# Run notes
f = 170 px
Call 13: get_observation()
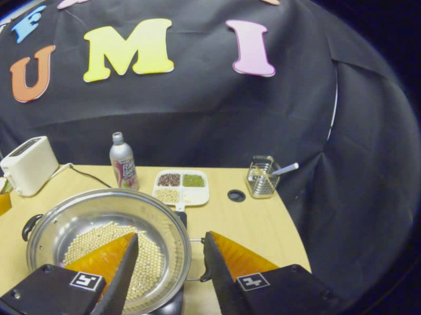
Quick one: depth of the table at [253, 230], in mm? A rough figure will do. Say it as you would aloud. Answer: Three hundred fifty-one millimetres
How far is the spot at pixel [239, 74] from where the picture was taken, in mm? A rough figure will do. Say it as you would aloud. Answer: Five hundred five millimetres
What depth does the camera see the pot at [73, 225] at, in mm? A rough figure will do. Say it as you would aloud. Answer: Two hundred two millimetres
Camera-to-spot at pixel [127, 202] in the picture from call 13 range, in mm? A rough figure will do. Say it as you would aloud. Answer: Two hundred forty-nine millimetres
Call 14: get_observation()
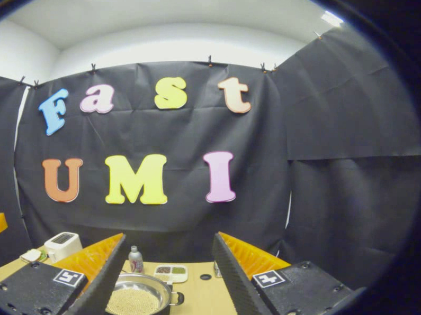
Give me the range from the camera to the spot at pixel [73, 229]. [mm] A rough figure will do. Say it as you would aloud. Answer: Six hundred fifty-one millimetres
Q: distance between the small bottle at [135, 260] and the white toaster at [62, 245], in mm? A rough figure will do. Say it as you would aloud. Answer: Three hundred fifty-four millimetres
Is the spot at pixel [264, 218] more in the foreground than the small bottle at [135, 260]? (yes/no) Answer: No
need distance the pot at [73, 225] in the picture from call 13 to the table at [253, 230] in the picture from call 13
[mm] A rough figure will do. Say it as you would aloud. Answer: Three hundred seventy-three millimetres
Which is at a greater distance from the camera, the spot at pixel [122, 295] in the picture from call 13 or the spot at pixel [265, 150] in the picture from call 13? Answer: The spot at pixel [265, 150] in the picture from call 13
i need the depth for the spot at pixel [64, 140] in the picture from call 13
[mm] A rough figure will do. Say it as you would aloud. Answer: Five hundred eight millimetres
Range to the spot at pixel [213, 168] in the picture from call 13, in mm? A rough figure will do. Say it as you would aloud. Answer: Five hundred fifty-nine millimetres
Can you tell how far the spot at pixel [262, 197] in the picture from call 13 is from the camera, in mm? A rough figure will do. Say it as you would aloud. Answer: Four hundred fifty millimetres
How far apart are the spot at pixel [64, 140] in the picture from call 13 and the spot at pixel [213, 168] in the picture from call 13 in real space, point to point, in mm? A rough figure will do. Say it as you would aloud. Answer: Six hundred eleven millimetres
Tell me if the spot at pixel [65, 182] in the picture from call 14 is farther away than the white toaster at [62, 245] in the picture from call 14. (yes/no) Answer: Yes
